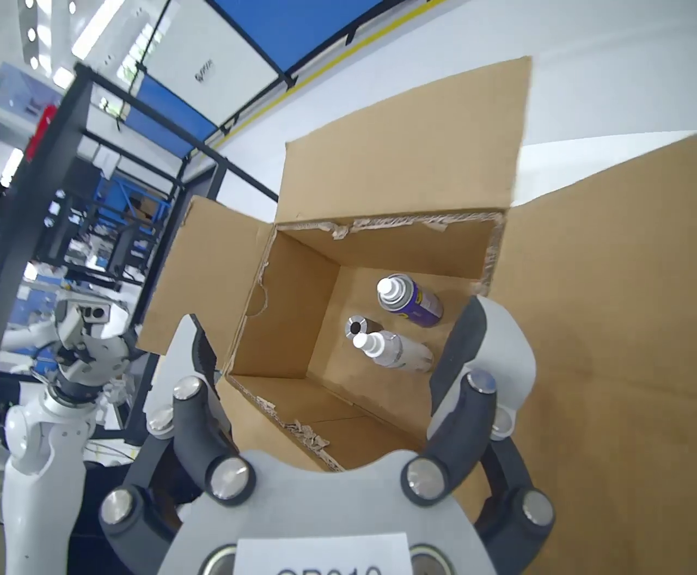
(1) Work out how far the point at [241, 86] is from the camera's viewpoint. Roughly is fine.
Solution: roughly 263 centimeters
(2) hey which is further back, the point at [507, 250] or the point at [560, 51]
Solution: the point at [560, 51]
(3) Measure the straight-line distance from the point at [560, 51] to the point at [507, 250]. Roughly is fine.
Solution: roughly 148 centimeters
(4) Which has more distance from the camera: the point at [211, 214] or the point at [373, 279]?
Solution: the point at [373, 279]
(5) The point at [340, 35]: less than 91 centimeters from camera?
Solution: nope
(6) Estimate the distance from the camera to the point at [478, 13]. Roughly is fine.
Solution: roughly 131 centimeters
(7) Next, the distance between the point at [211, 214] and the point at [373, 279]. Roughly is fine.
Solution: roughly 26 centimeters
